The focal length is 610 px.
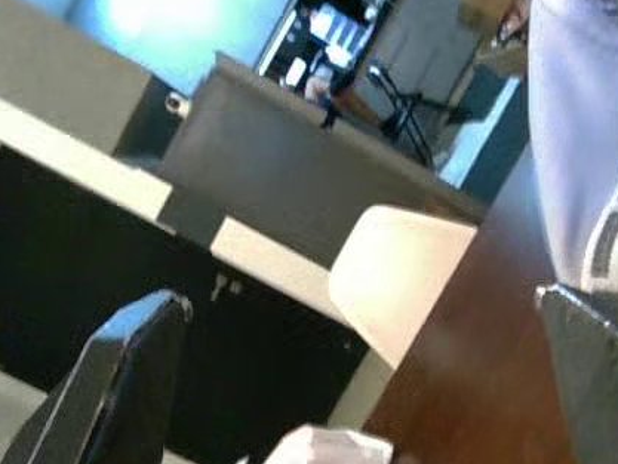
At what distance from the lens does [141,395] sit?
0.284 feet

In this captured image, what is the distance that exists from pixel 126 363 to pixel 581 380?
0.229 feet

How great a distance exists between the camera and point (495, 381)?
0.589 meters

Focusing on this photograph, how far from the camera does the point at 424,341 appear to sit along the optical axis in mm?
813

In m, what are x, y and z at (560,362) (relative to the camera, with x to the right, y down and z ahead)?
(0.044, 0.023, 0.102)

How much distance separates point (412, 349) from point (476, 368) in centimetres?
20.4

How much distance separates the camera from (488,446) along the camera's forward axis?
54.6cm

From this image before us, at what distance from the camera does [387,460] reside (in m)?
0.721

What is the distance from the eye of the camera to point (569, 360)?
0.099 meters

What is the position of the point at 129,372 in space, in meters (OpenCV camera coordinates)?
(-0.025, 0.019, 0.083)

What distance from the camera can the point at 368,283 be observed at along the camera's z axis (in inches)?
51.49

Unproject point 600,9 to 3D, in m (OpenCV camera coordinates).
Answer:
(0.069, -0.053, 0.137)

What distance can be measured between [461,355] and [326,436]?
194 millimetres

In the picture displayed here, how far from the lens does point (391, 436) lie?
0.762 meters

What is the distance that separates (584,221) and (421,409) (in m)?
0.628

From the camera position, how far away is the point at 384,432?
0.793 meters
